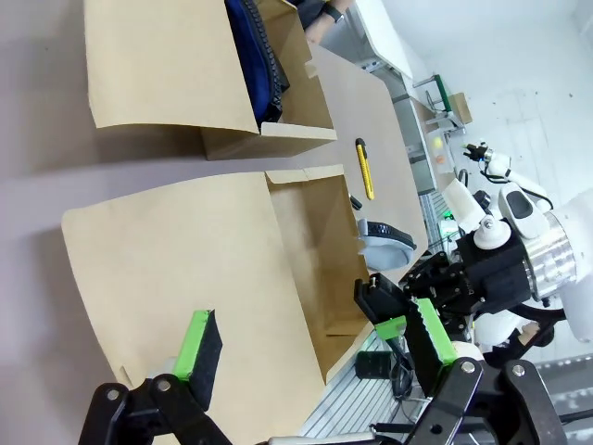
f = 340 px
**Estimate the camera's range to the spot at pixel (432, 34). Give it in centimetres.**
Roughly 258.1cm.

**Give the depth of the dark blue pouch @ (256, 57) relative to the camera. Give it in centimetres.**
Roughly 36.4cm.

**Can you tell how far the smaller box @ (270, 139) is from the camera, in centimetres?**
Roughly 37.0cm.

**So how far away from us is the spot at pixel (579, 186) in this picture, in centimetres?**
Roughly 234.9cm.

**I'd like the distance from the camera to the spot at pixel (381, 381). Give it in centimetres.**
Roughly 92.9cm.

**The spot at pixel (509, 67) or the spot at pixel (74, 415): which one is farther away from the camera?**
The spot at pixel (509, 67).

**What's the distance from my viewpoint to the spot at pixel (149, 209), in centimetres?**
Roughly 22.4cm.

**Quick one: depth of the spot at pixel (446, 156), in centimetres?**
Roughly 188.1cm.

